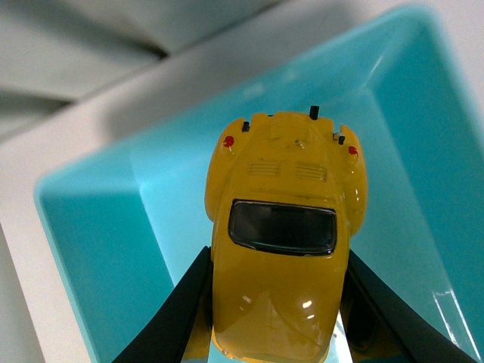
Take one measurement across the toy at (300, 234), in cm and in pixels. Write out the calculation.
Real size ~ 3.6 cm
Edge pixels: (213, 234), (352, 234)
Size in the image = 352 - 213 = 139 px
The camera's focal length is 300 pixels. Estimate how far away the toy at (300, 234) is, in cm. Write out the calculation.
Distance = focal length * real size / size in the image = 300 * 3.6 / 139 = 7.8 cm
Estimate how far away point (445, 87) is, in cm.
14.9
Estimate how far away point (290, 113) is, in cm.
8.7
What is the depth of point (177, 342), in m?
0.061
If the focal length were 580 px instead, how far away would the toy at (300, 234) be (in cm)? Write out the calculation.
Distance = focal length * real size / size in the image = 580 * 3.6 / 139 = 15.0 cm
